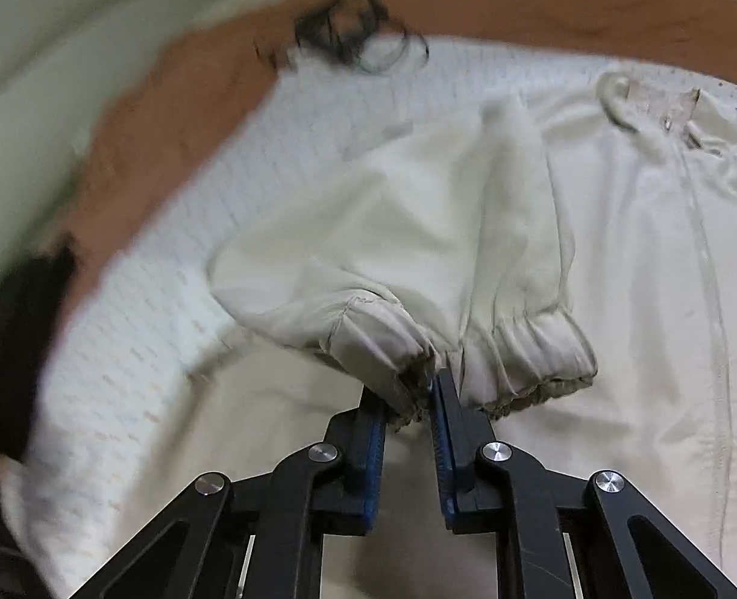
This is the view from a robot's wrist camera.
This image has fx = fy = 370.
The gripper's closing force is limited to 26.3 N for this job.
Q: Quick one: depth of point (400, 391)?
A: ~10.8 cm
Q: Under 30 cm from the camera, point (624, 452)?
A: Yes
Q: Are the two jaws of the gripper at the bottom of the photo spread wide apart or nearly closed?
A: The gripper's jaws are nearly closed, with only a narrow gap between them.
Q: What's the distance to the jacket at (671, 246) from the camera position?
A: ~19.6 cm
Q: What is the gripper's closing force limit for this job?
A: The closing force limit is 26.3 N.
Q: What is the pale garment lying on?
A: The pale garment is lying on a white patterned cloth.
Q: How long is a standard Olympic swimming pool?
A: 50 metres
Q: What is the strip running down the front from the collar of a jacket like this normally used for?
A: Fastening the jacket
